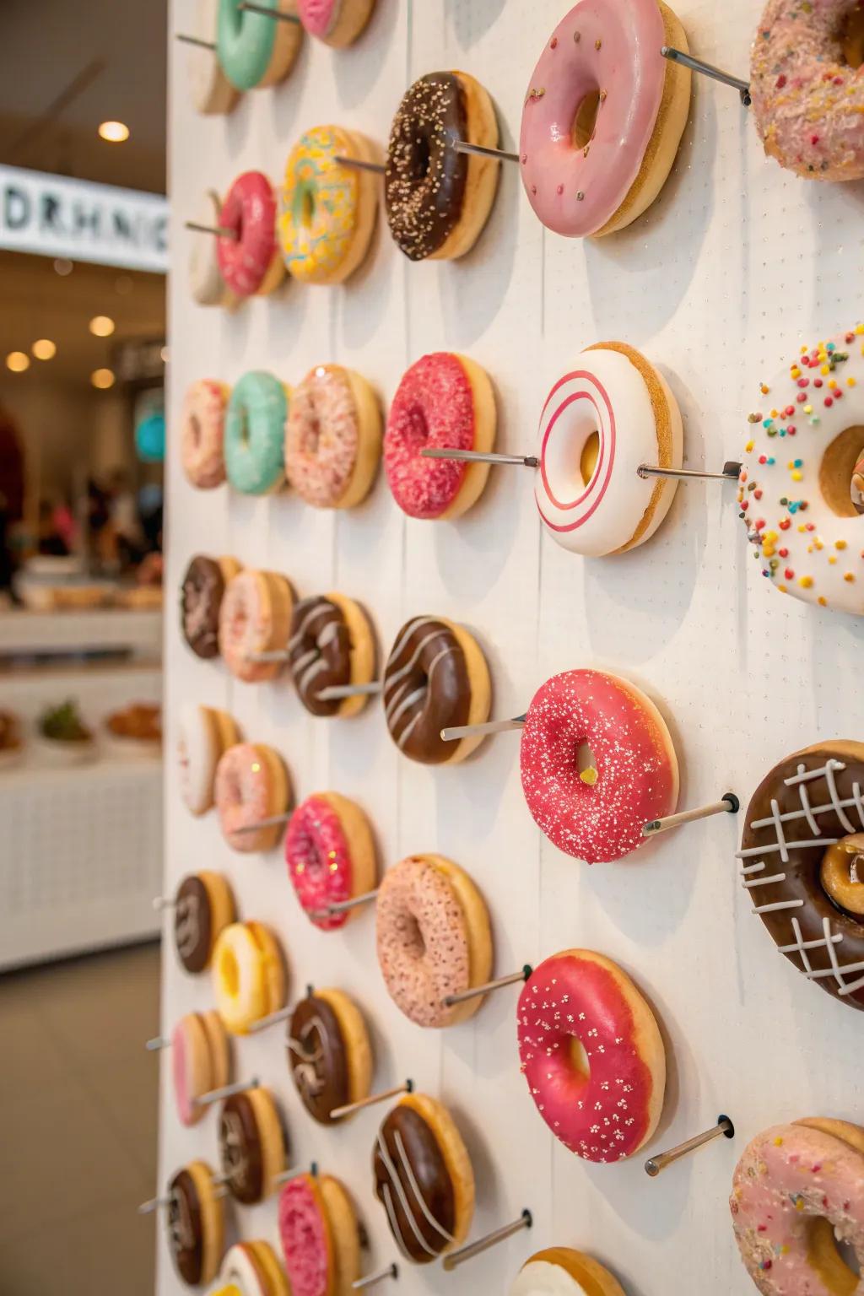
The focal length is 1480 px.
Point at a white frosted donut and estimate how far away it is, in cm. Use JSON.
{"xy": [607, 451], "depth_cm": 62.8}
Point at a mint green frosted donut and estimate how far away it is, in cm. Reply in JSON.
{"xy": [256, 434], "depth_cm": 91.2}
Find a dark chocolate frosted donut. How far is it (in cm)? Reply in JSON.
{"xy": [426, 164], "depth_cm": 74.9}
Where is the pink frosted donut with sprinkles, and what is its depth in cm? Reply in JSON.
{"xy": [607, 1046], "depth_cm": 64.5}
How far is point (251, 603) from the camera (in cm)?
93.0
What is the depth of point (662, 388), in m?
0.63
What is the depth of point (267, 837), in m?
0.95
